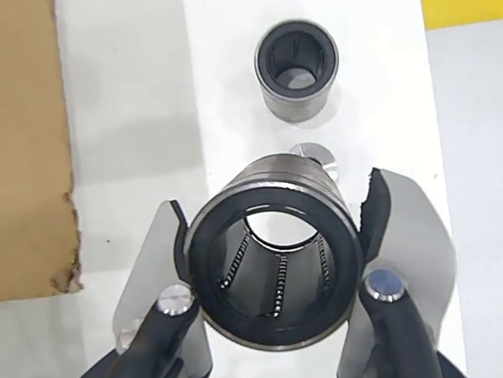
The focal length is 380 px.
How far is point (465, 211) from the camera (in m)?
0.871
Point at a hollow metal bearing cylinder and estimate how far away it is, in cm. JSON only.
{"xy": [296, 55], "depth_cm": 27.1}
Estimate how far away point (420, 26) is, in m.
0.292
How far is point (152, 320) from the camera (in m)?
0.087
